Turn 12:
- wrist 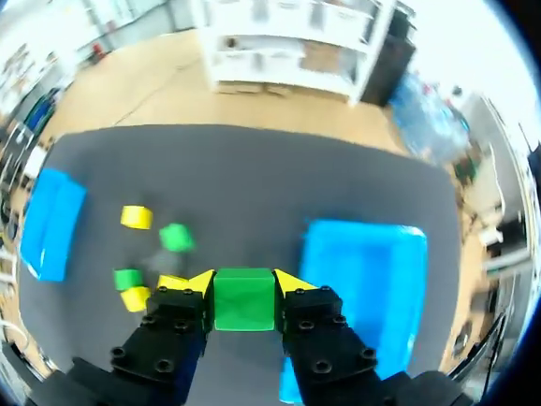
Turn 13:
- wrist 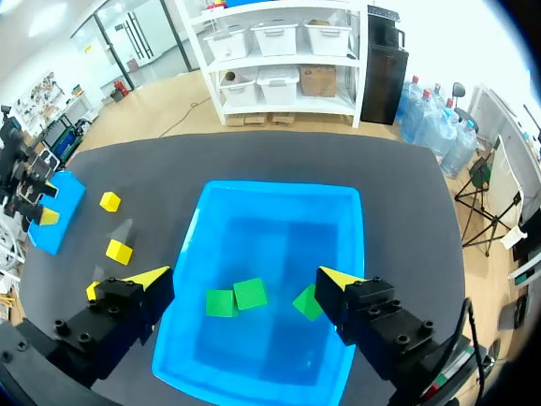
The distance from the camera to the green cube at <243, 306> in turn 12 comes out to 0.1m.
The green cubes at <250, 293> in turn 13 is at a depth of 0.2m.
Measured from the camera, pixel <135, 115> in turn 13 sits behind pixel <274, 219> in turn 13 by 1.9m.
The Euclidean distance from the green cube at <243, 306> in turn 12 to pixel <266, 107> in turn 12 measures 1.4m.
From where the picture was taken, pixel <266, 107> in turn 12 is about 1.3m away.
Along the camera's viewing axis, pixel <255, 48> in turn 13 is 1.1m out.
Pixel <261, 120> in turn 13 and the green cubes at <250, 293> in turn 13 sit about 1.5m from each other.
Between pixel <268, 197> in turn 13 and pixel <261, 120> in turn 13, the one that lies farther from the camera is pixel <261, 120> in turn 13.
